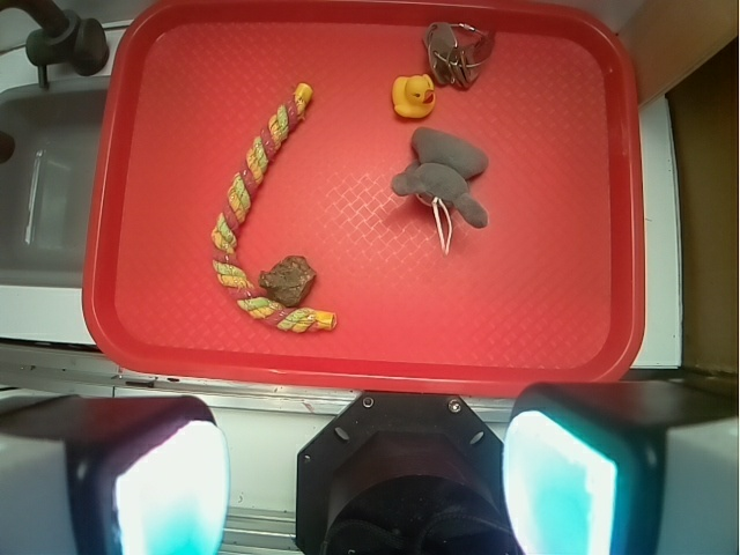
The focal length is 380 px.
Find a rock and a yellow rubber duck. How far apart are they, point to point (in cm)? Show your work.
Rock: pixel (288, 280), depth ≈ 26.3 cm
Yellow rubber duck: pixel (414, 95), depth ≈ 28.1 cm
Difference in the image plane ≈ 16.6 cm
Depth difference = 28.1 - 26.3 = 1.8 cm
Straight-line distance = √(difference in the image plane² + depth difference²) = √(16.6² + 1.8²) = 16.7 cm
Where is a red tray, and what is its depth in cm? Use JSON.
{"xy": [555, 324], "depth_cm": 28.5}
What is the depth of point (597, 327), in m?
0.284
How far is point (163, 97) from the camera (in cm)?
30.5
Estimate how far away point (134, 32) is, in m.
0.297
